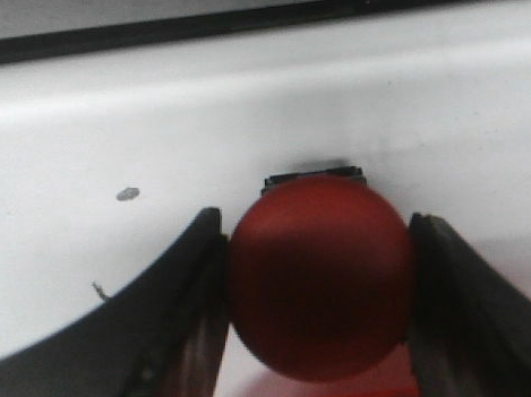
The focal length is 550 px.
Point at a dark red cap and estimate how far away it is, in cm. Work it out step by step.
Pixel: (317, 277)
Edges: (320, 171), (320, 381)
Apparent size = 381 − 171 = 210 px
Real size ≈ 4.0 cm
Depth = focal length × real size ÷ apparent size = 550 × 4.0 ÷ 210 = 10.5 cm
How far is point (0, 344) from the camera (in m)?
0.19
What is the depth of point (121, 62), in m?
0.20
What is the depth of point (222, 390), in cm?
19.0
